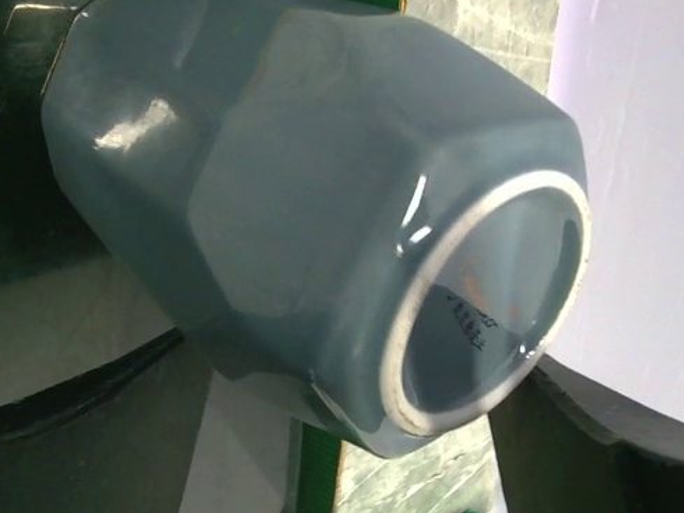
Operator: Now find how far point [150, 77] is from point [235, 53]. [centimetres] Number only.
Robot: 2.0
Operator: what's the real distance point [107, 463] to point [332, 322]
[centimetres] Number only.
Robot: 4.9
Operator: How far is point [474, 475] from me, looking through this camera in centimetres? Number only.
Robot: 41.0
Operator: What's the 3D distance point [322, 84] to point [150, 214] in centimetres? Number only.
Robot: 3.7
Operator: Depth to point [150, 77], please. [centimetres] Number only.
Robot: 10.4
